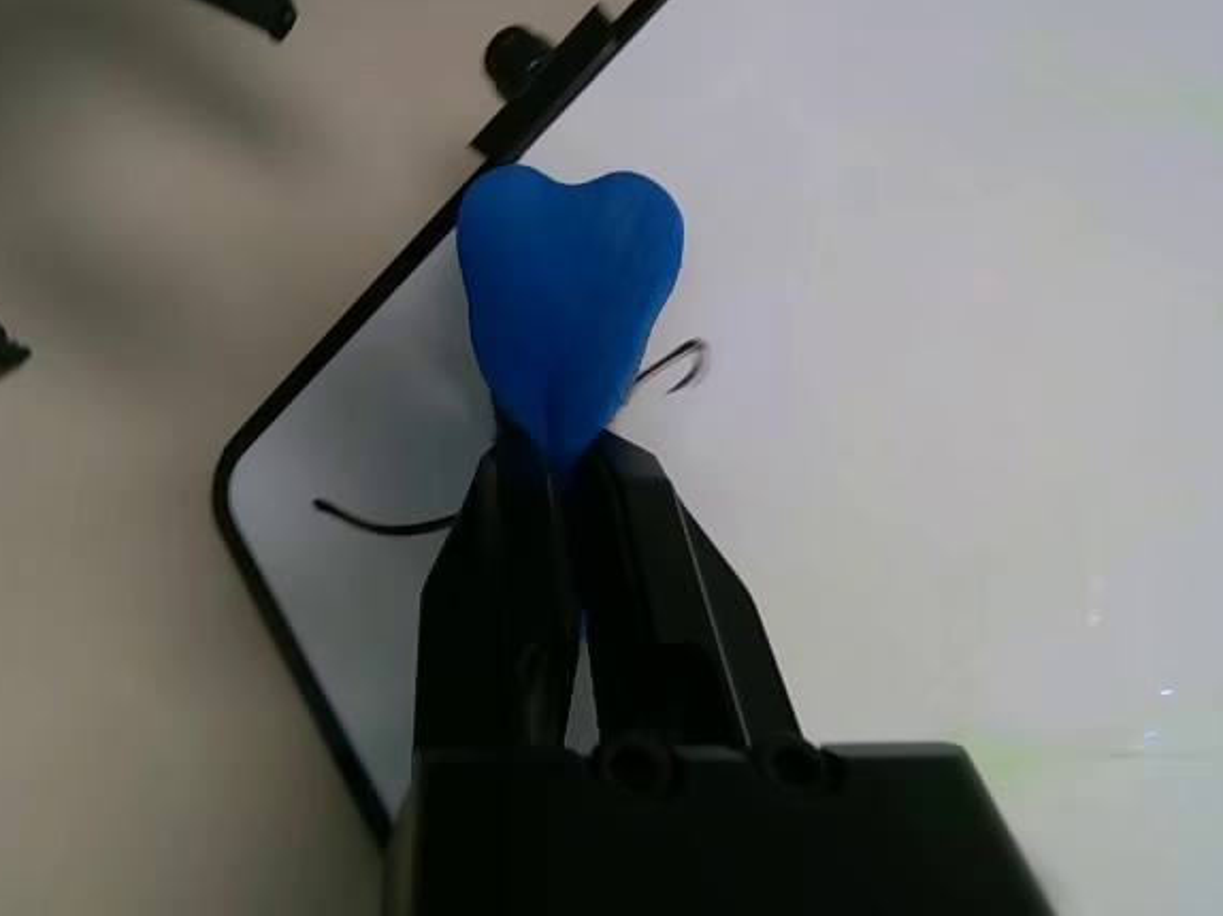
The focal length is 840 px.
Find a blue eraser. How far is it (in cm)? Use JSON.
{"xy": [567, 265], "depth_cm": 12.2}
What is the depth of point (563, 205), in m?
0.12
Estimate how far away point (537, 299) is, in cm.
12.2
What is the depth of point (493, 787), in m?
0.06
